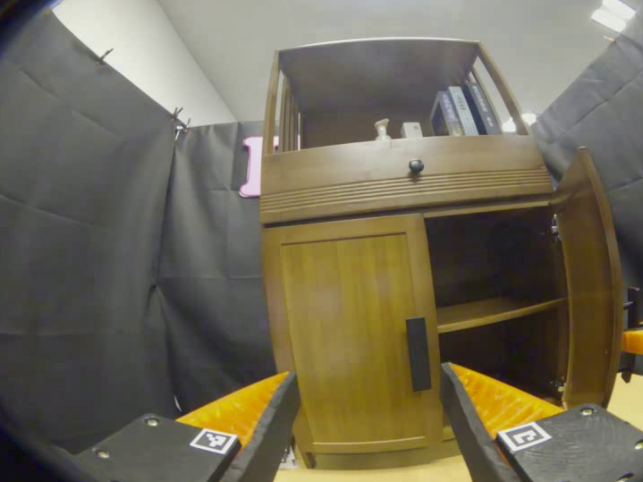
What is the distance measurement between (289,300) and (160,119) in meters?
1.289

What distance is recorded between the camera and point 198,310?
3.356ft

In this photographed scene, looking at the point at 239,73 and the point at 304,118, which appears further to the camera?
the point at 239,73

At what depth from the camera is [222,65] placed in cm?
219.9

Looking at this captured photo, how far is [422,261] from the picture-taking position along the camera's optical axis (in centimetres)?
47.0

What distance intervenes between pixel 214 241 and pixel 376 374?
90.0 cm

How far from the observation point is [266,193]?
544 millimetres

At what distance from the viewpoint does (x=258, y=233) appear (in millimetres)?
1155

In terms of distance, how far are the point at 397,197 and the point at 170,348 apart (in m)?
1.050

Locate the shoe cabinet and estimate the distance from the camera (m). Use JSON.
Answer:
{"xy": [410, 173], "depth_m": 0.505}

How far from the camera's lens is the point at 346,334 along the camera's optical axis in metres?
0.472

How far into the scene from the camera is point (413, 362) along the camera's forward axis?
0.407 m

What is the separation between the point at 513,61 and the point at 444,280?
2841 millimetres

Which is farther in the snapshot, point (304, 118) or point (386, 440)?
point (304, 118)

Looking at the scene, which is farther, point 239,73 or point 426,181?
point 239,73

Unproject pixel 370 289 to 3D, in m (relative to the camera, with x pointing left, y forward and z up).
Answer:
(-0.083, 0.478, -0.094)

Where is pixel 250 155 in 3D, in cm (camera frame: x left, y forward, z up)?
(34.8, 128.8, 45.8)

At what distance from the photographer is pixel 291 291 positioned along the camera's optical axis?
1.639ft
